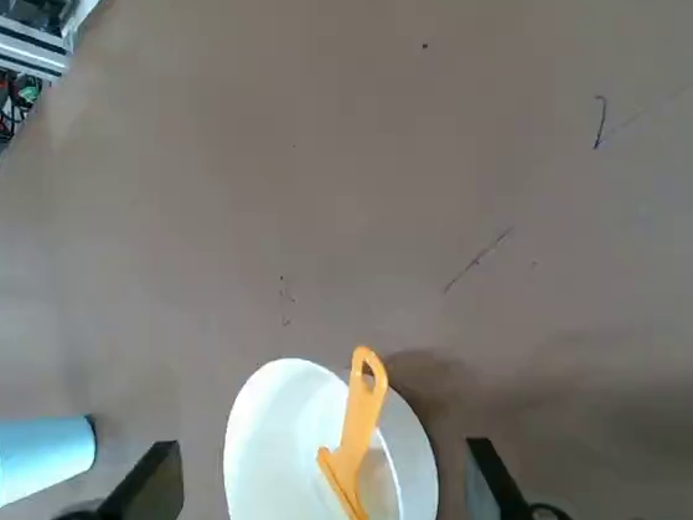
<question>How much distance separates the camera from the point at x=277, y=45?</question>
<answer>32 centimeters.</answer>
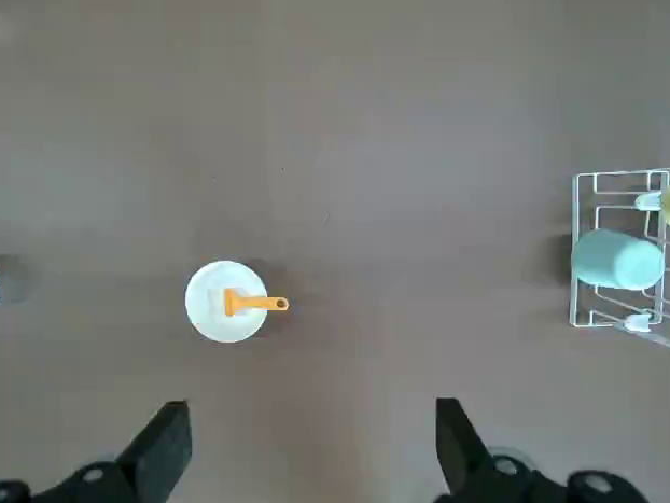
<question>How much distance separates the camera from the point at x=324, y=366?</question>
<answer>65 centimeters.</answer>
